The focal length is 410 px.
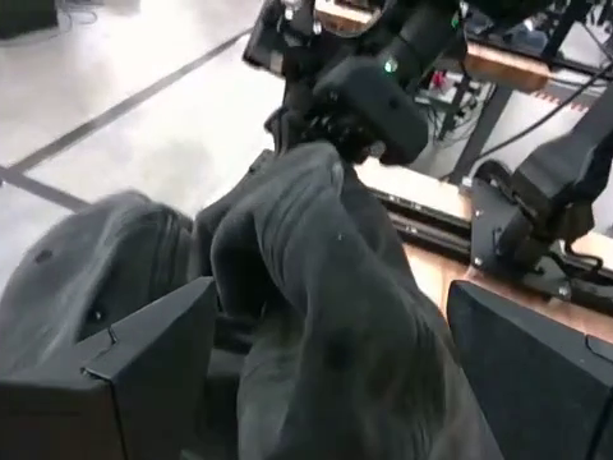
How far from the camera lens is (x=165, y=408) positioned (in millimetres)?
74

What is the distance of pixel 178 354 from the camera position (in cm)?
7.9

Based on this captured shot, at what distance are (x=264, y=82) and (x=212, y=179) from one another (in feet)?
4.219

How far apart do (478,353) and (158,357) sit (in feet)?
0.221

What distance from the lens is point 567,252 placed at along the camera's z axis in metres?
0.564

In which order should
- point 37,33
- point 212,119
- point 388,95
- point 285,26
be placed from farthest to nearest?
point 37,33 > point 212,119 > point 285,26 > point 388,95

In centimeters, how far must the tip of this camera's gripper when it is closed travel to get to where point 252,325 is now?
7.3

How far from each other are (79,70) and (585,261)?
2938 millimetres

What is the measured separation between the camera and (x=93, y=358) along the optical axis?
63 millimetres

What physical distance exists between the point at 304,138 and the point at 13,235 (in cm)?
167.2

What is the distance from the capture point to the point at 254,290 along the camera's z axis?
0.560 ft

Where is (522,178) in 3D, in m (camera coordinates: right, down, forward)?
(0.255, -0.061, 0.492)

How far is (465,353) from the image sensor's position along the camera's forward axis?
3.84 inches

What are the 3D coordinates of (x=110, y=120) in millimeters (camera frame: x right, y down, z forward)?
(-1079, -600, 2240)

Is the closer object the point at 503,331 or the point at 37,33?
the point at 503,331

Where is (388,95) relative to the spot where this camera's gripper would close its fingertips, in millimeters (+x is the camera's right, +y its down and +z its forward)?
(35, -90, 106)

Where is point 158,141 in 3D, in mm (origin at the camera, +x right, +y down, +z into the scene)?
(-783, -470, 2172)

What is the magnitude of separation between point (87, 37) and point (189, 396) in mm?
3610

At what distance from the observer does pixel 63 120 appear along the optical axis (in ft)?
7.043

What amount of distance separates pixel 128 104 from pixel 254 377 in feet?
8.556

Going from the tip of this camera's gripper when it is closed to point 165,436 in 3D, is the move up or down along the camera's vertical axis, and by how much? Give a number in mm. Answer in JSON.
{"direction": "down", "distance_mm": 18}

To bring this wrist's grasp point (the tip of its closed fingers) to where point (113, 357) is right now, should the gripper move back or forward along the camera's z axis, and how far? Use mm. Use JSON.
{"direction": "back", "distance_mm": 46}

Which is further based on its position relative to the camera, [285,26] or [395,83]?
[285,26]

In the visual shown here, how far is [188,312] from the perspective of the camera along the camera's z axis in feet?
0.273

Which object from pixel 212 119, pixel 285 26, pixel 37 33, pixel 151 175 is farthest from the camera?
pixel 37 33

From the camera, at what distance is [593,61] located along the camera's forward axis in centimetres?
146.4

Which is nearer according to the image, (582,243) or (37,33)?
(582,243)
